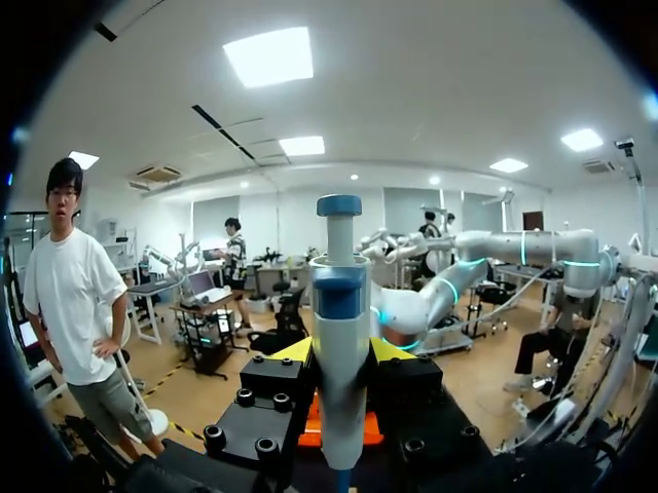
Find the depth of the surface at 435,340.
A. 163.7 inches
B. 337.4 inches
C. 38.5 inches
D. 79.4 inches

D

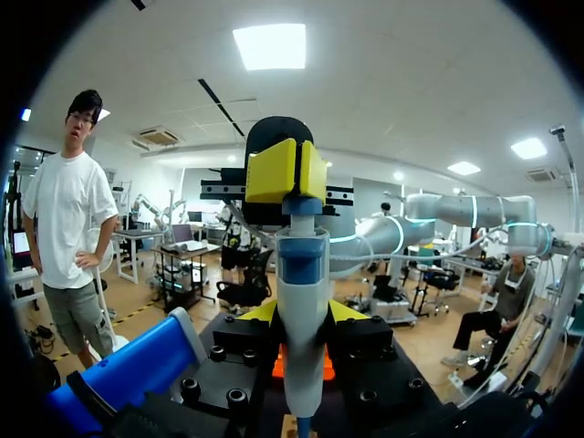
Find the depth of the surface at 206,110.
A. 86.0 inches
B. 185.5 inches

A

